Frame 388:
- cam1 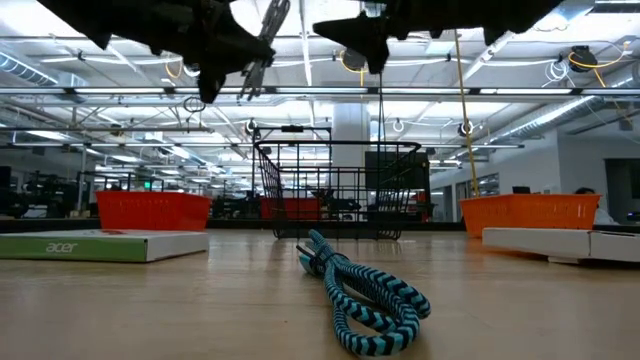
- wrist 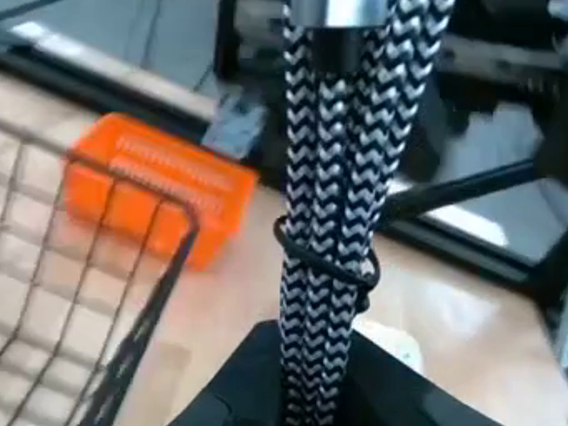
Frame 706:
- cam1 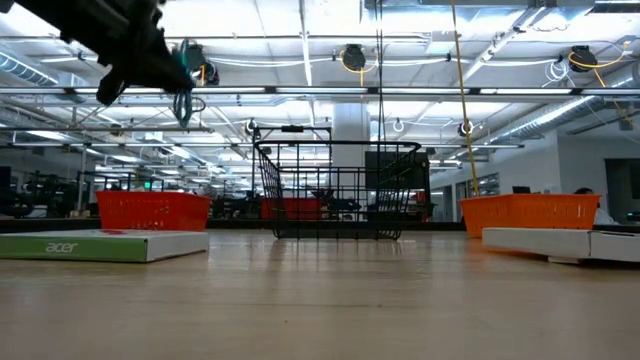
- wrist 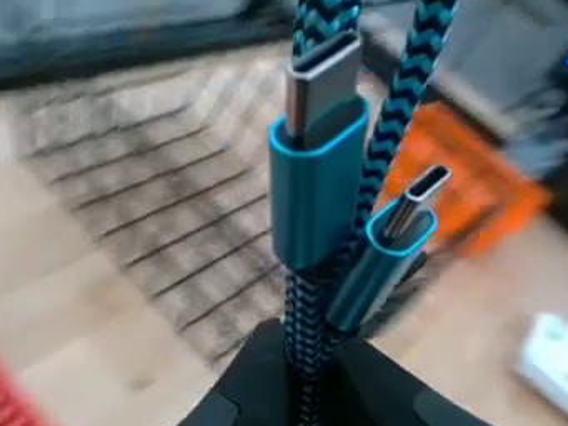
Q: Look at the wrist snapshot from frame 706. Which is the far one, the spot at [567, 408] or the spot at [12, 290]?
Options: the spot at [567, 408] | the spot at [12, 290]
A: the spot at [567, 408]
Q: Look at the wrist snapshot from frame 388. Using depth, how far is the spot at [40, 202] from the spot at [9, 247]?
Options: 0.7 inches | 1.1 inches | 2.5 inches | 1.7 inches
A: 2.5 inches
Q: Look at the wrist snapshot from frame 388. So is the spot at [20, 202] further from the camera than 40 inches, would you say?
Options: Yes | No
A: No
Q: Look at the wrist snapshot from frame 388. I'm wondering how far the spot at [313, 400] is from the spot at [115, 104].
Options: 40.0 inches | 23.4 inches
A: 23.4 inches
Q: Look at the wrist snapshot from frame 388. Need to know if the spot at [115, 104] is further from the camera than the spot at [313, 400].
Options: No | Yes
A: Yes
